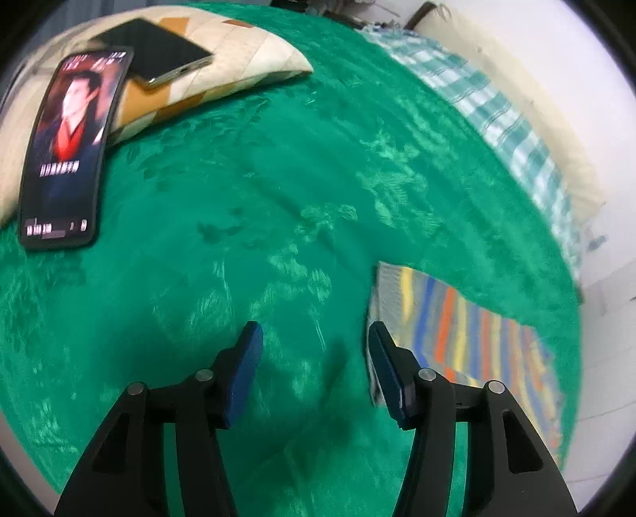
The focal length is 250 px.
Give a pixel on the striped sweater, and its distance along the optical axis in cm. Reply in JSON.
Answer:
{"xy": [461, 338], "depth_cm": 18.4}

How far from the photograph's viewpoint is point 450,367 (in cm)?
16.8

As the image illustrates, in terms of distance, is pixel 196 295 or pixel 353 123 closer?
pixel 196 295

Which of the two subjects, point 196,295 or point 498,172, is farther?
point 498,172

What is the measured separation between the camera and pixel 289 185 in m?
0.179

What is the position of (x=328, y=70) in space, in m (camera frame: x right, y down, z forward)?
(0.022, -0.306, 0.306)

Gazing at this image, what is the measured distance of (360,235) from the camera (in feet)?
0.601

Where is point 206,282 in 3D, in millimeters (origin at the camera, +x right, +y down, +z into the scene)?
(-64, 12, 135)

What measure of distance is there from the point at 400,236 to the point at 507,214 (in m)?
0.359

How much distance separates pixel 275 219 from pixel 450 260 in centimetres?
17.1

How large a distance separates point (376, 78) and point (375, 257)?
1.366ft

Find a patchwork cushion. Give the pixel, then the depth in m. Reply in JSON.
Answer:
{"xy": [223, 60], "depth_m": 0.163}

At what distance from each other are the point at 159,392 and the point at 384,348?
8.6cm

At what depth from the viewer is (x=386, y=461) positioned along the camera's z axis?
0.118 m

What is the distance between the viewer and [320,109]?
0.781 ft

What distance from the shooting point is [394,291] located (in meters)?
0.175

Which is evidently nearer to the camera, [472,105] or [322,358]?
[322,358]

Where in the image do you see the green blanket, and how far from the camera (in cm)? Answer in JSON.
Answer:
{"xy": [278, 191], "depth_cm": 17.4}

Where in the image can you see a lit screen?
[66,151]

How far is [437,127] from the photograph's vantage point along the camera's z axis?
38.2 cm

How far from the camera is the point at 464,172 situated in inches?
13.21

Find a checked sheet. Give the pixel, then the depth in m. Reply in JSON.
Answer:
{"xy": [497, 115], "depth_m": 0.823}
